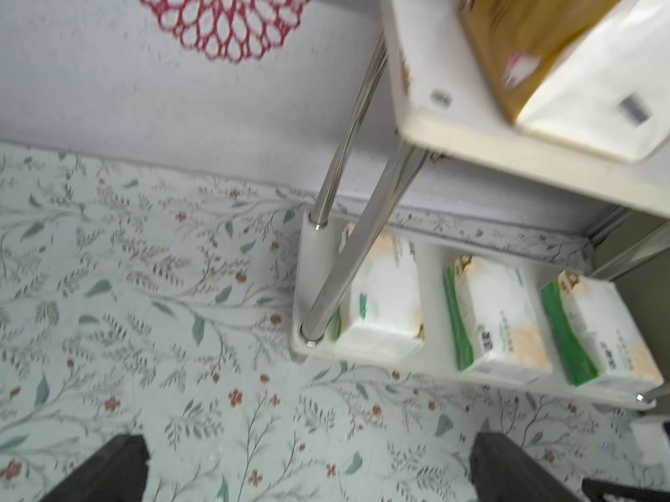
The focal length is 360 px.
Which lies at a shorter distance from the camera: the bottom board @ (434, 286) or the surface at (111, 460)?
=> The surface at (111, 460)
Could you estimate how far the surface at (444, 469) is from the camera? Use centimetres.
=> 43.8 centimetres
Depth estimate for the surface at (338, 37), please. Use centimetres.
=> 46.0 centimetres
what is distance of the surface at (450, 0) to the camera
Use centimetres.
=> 30.0 centimetres
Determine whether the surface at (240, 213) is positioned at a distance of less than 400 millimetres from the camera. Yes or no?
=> No
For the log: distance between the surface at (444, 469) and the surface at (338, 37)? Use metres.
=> 0.515 metres
